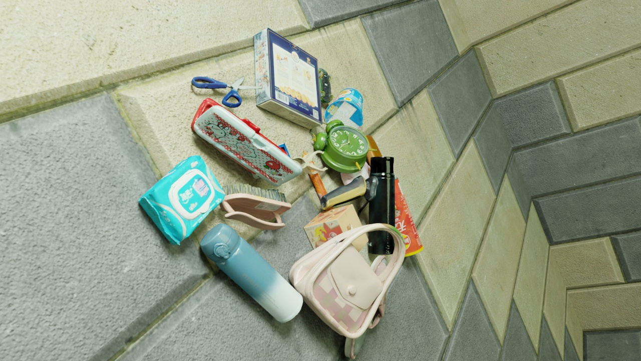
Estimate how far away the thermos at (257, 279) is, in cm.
79.5
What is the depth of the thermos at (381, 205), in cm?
117.1
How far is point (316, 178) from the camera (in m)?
1.046
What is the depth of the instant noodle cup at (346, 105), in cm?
119.1
